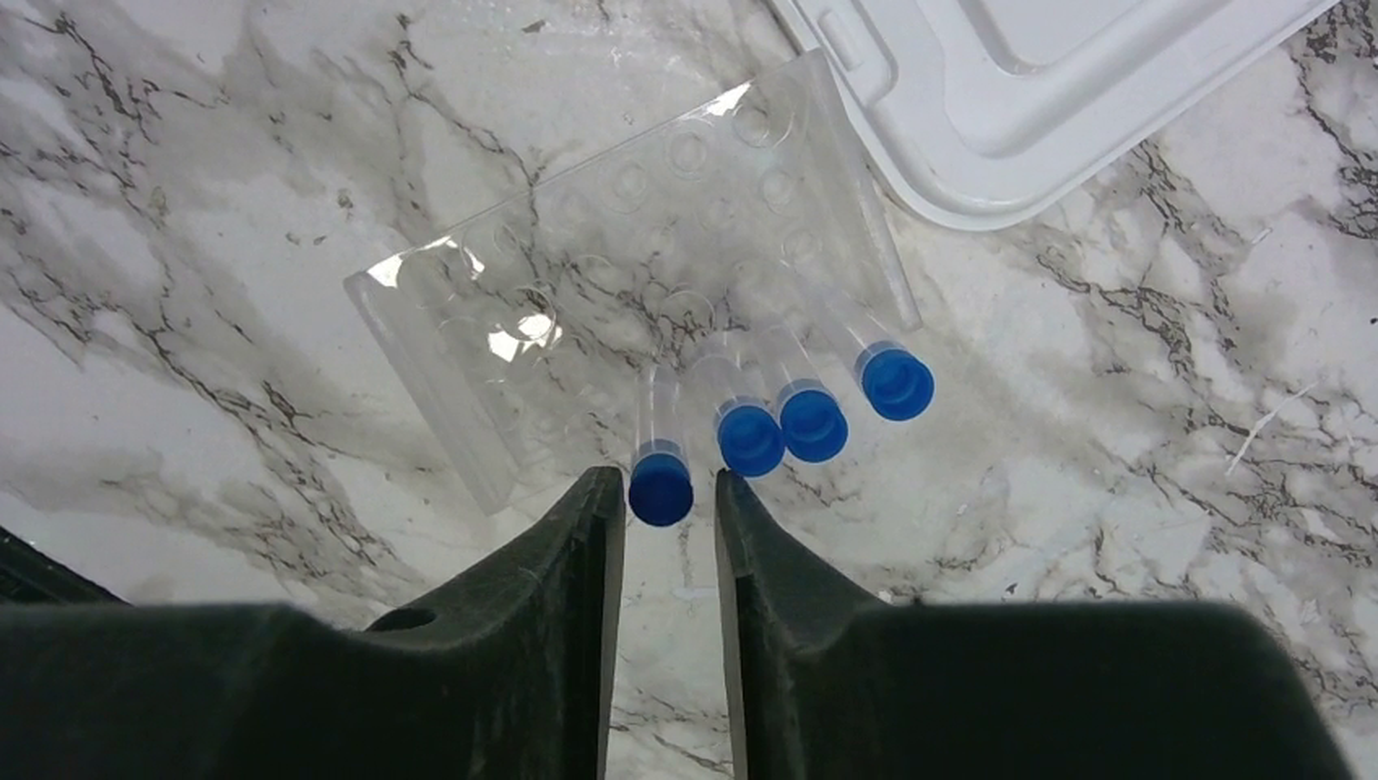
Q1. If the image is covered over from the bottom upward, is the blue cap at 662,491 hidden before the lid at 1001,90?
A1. yes

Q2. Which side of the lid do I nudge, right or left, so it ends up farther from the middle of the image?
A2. left

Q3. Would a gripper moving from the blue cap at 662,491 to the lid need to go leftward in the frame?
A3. no

